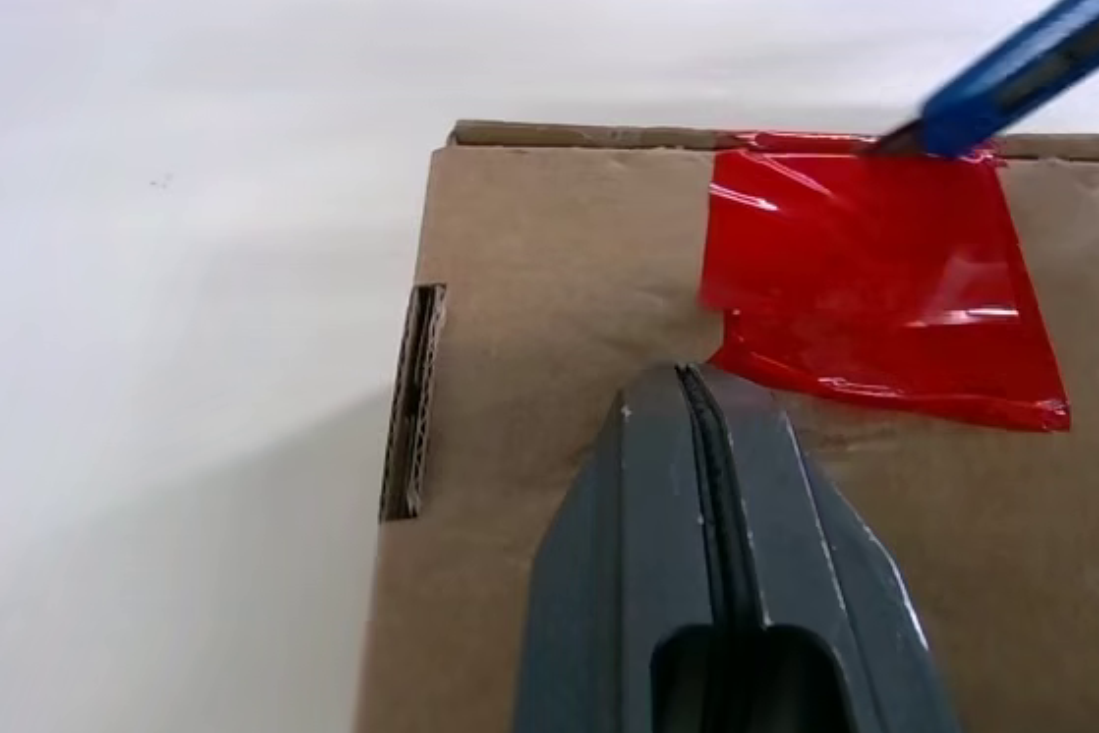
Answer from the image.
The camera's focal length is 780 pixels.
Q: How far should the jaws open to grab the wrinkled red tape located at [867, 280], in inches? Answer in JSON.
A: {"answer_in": 2.0}
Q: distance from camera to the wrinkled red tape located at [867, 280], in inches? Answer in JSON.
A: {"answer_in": 4.6}
